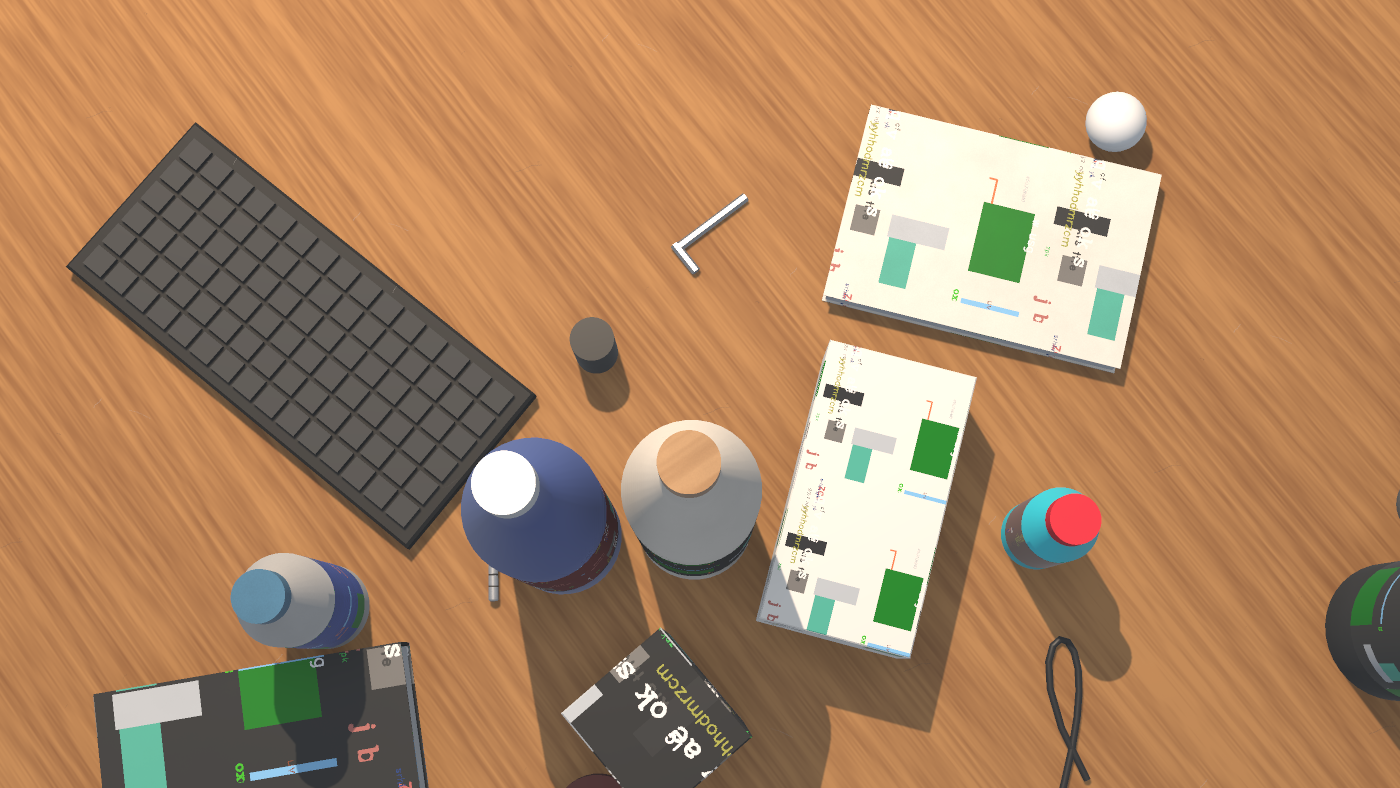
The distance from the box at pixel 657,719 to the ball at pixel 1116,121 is 51.0 cm.
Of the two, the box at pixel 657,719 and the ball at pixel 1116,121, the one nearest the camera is the box.
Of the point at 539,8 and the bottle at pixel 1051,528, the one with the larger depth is the point at 539,8.
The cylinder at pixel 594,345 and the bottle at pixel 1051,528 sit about 30.6 cm from each other.
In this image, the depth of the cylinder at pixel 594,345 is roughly 98.1 cm.
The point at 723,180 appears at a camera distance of 104.6 cm.
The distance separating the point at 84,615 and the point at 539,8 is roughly 50.9 cm.
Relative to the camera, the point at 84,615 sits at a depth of 99.7 cm.
